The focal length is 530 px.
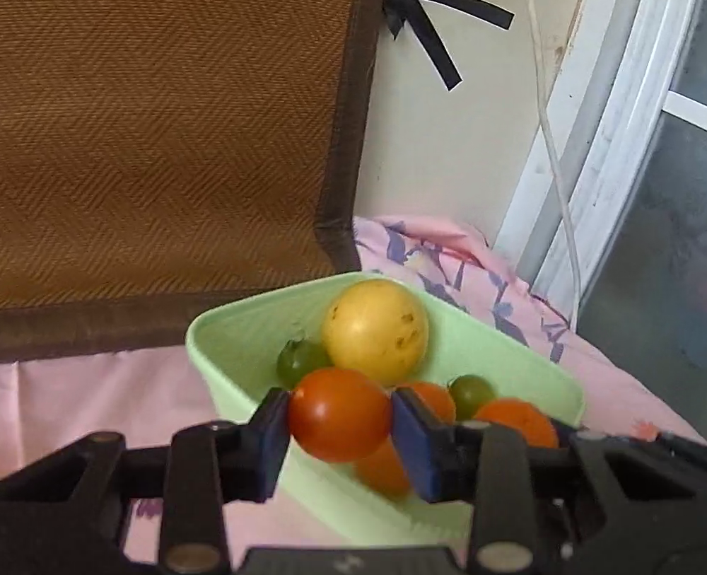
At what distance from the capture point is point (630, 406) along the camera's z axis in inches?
14.92

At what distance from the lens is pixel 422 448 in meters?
0.118

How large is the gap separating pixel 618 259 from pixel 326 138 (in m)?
0.353

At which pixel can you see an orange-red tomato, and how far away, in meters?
(339, 414), 0.146 meters

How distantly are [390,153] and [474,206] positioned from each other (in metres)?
0.151

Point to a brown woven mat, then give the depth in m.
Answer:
[124, 89], 0.301 m

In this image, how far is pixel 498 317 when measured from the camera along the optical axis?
1.399 ft

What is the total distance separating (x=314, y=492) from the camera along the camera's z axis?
0.211 metres

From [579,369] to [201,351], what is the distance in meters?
0.308

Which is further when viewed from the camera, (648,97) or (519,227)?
(519,227)

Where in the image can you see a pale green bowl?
(223, 358)

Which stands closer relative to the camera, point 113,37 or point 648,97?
point 113,37

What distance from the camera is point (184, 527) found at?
66 mm

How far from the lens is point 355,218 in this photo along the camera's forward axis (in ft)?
1.529

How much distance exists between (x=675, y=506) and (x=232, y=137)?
0.353 metres

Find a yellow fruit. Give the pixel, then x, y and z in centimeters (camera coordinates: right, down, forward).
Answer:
(375,333), at (1.2, 2.6, 29.6)

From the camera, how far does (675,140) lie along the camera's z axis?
1.492 feet

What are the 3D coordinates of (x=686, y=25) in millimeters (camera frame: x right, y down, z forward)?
(344, -267, 414)

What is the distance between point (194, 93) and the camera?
32.8 cm

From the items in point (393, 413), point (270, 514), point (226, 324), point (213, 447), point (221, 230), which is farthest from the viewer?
point (221, 230)

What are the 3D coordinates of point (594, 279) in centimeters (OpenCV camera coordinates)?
(27.5, -0.8, 55.7)
